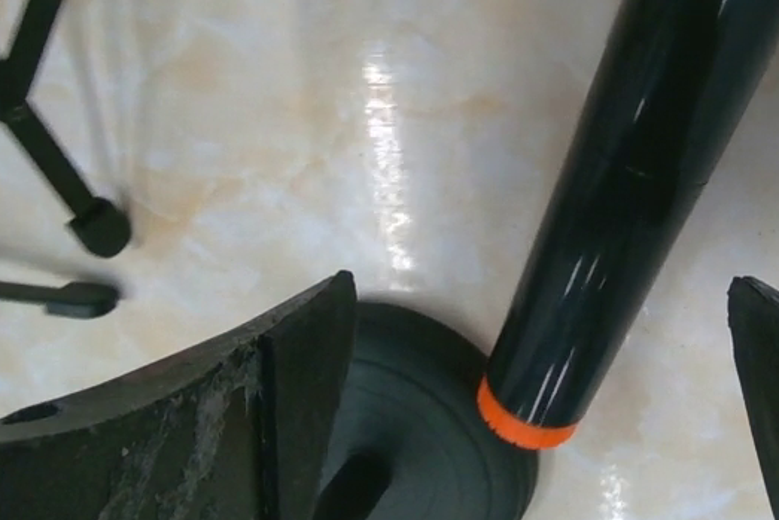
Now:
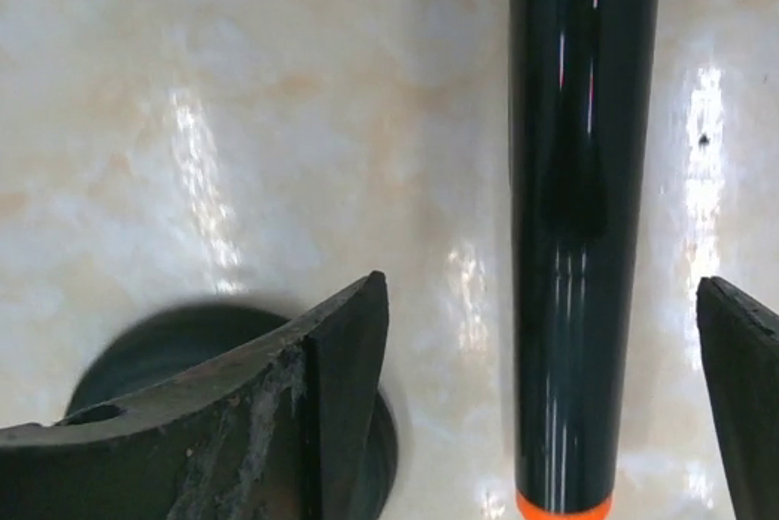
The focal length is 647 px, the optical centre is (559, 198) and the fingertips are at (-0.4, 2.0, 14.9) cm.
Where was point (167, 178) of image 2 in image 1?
[356, 181]
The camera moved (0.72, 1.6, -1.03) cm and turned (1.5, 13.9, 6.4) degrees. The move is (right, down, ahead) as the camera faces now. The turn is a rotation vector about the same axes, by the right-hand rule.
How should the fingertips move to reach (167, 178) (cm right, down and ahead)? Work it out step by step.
In image 1: (356, 181)
Lens distortion: small
Without the rotation = (356, 181) rotated by (-1.5, -13.9, -6.4) degrees = (166, 232)
Disparity in y = 232 - 178 = 54 px
Pixels from centre = 232 - 198 = 34 px
Depth = (focal length · move down - pixels from centre · move ahead) / disparity = (647 · 1.6 - 34 · (-1.03)) / 54 = (1035.2 - (-35.02)) / 54 = 1070.22 / 54 = 19.8 cm
Right of the camera = (x - centre x) · depth / focal length = (167 - 559) · 19.8 / 647 = -12.0 cm
Down from the camera = (y - centre y) · depth / focal length = (178 - 198) · 19.8 / 647 = -0.6 cm
From the fingertips = (right, down, depth) - fingertips = (-12.0, -0.6, 19.8) - (-0.4, 2.0, 14.9) = (-11.6, -2.6, 4.9) cm
Would closing now pinch that exact spot? no
